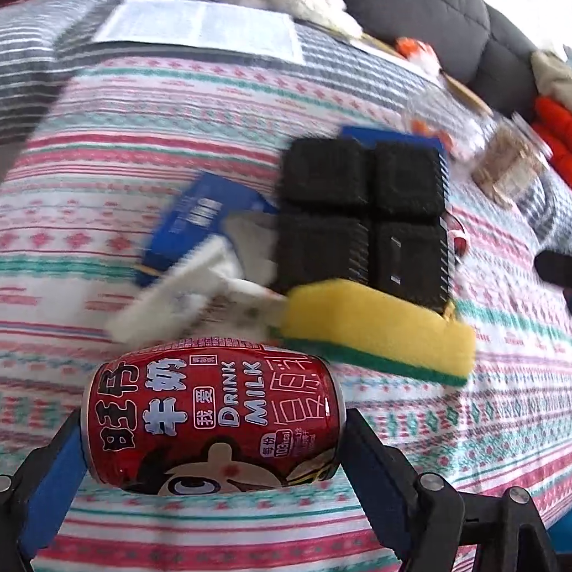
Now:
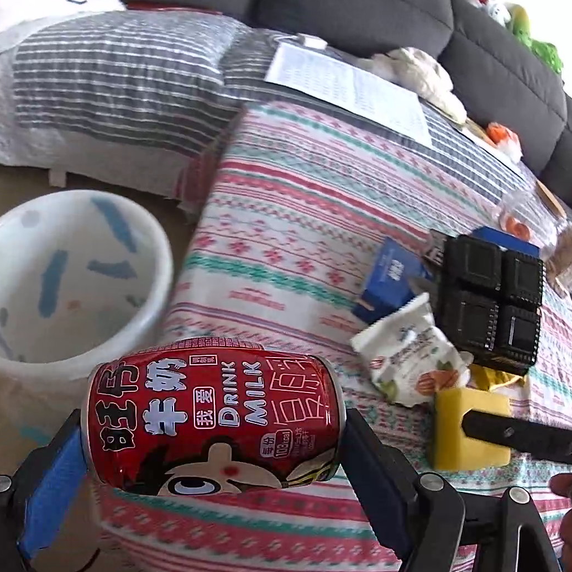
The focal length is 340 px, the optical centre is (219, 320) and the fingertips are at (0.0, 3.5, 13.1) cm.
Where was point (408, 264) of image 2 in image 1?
[232, 201]
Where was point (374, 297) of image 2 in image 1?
[156, 257]
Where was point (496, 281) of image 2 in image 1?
[355, 190]
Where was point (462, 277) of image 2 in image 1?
[293, 196]
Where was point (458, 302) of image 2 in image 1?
[293, 233]
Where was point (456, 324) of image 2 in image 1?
[295, 266]
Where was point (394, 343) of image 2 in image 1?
[170, 317]
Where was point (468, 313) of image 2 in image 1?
[314, 246]
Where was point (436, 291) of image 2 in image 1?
[277, 226]
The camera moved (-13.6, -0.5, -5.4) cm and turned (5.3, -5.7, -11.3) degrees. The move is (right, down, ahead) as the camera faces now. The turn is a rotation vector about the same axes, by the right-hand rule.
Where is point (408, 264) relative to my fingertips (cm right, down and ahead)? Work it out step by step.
In image 1: (232, 201)
Lens distortion: too large to triangulate
Depth by eye ≈ 28.6 cm
Right of the camera ≈ 18.0 cm
Down from the camera ≈ -5.3 cm
From the fingertips = (right, down, depth) − fingertips = (18.0, -5.3, 28.6) − (0.0, 3.5, 13.1) = (18.0, -8.8, 15.5) cm
If I closed now, would that point be between the fingertips? no
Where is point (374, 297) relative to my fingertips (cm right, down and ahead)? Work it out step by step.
In image 1: (156, 257)
Lens distortion: too large to triangulate
Depth by eye ≈ 25.4 cm
Right of the camera ≈ 12.5 cm
Down from the camera ≈ -1.8 cm
From the fingertips = (right, down, depth) − fingertips = (12.5, -1.8, 25.4) − (0.0, 3.5, 13.1) = (12.5, -5.3, 12.3) cm
If I closed now, would that point be between the fingertips? no
